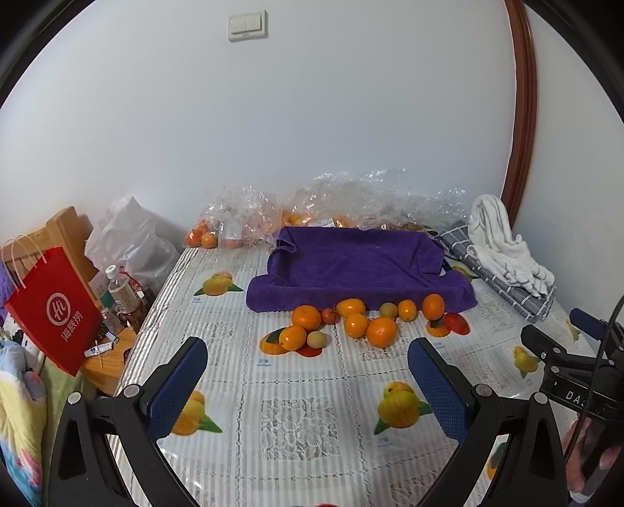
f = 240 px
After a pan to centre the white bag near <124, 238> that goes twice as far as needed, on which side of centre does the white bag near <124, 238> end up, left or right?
right
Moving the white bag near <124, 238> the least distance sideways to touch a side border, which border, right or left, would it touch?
left
